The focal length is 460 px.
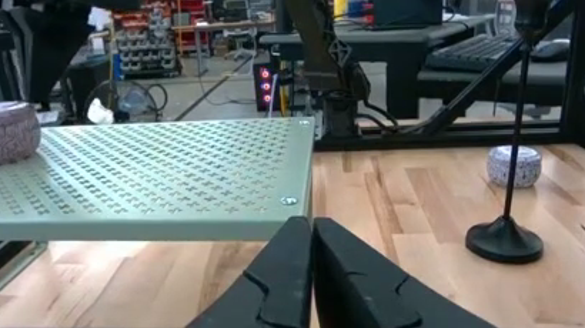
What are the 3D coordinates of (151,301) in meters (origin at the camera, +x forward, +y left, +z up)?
(0.431, 0.133, -0.130)

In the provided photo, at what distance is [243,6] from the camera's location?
397.1cm

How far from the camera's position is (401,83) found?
104.4 centimetres

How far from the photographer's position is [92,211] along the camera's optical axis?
294mm

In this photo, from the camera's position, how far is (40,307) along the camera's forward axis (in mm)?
427

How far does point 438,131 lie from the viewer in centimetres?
77.9

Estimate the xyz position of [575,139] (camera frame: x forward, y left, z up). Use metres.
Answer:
(0.775, -0.463, 0.041)

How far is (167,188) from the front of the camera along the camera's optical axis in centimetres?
31.9

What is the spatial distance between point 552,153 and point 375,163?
0.862 ft

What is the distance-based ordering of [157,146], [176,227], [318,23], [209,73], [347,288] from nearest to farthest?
[347,288] < [176,227] < [157,146] < [318,23] < [209,73]

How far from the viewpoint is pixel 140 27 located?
11.590 ft

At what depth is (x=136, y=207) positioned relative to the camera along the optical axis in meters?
0.293

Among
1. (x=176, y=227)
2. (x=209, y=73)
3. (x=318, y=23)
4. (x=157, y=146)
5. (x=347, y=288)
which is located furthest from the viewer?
(x=209, y=73)

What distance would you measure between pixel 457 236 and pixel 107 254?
1.276 ft

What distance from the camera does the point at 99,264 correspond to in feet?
1.617

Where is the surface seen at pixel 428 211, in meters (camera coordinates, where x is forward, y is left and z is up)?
(0.567, -0.163, -0.057)

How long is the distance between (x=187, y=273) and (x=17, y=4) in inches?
11.24

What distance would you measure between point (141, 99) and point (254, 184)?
2885 millimetres

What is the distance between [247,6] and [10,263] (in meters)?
3.778

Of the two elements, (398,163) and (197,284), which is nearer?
(197,284)

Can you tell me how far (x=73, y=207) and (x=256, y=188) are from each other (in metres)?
0.122

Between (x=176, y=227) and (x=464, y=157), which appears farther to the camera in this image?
(x=464, y=157)

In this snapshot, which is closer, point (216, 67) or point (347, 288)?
point (347, 288)
